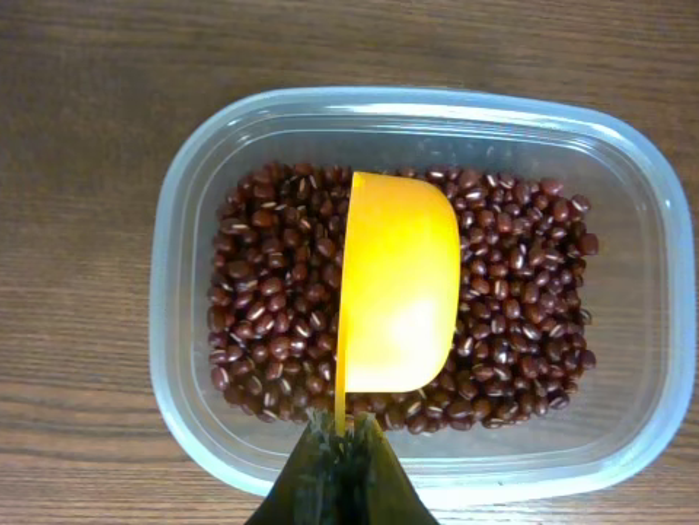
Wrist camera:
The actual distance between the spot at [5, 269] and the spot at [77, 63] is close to 92 millimeters.
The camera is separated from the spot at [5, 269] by 193 millimeters.
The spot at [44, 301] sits 194 millimeters from the camera.
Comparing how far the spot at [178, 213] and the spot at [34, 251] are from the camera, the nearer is the spot at [178, 213].
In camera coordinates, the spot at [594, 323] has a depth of 216 millimeters.
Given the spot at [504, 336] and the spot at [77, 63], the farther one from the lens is the spot at [77, 63].
